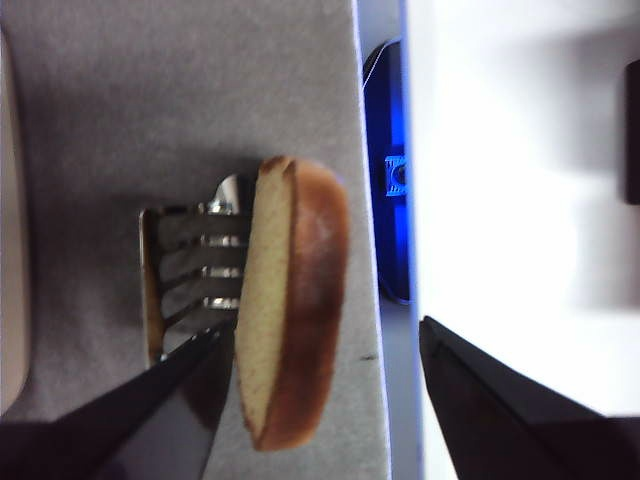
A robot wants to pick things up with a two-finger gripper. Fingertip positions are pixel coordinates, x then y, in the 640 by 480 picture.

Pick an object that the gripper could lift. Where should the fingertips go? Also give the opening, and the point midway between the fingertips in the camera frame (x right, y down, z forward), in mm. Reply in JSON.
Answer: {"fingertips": [[231, 286], [366, 311]], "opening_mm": 51, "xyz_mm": [-10, 22, 170]}

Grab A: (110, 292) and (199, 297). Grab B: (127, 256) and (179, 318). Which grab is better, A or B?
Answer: A

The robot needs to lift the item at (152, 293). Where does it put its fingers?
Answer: [[130, 288], [178, 288]]

